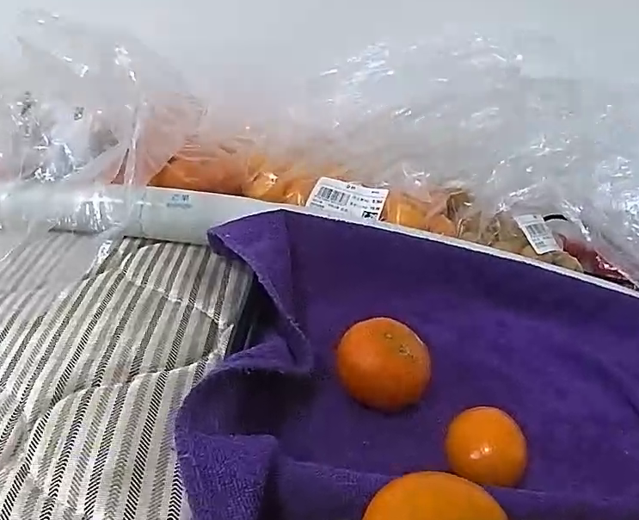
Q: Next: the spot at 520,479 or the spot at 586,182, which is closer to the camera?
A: spot at 520,479
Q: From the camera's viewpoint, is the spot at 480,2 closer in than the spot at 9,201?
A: no
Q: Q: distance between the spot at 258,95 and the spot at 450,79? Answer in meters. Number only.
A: 0.163
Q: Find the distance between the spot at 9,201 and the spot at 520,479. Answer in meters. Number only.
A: 0.302
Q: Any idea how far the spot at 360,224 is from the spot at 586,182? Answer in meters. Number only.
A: 0.226
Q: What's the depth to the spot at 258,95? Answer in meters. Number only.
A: 0.445
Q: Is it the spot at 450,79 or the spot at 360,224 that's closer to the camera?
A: spot at 360,224
